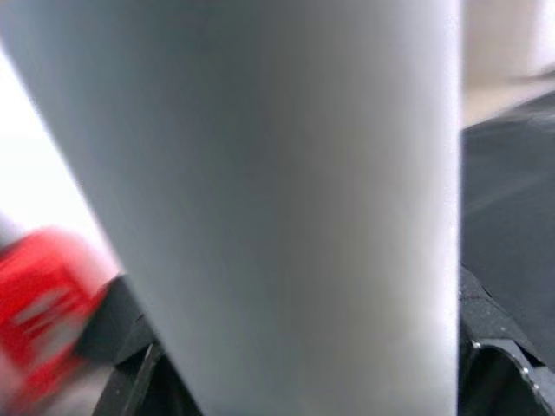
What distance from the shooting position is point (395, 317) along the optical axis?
49 millimetres

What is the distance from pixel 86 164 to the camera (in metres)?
0.042

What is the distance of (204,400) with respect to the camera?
0.063m

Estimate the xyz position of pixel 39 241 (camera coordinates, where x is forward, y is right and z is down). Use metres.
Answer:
(0.802, -0.543, 0.084)

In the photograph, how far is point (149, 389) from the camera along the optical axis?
6.2 cm

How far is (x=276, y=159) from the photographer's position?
0.123 ft

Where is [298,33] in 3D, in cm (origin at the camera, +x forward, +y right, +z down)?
(3.4, 0.2, -1.6)

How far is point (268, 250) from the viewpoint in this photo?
0.138 feet

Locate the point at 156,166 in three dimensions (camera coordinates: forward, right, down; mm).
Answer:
(39, -13, -4)

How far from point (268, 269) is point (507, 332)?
47 millimetres

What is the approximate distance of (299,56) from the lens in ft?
0.113

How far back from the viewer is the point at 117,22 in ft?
0.108

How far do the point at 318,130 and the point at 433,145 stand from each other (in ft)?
0.046

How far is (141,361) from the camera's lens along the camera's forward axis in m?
0.063

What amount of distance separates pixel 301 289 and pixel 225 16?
32 millimetres

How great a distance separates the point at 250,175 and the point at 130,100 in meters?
0.014

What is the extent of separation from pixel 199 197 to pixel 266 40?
0.018m

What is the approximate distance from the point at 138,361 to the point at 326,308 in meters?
0.038
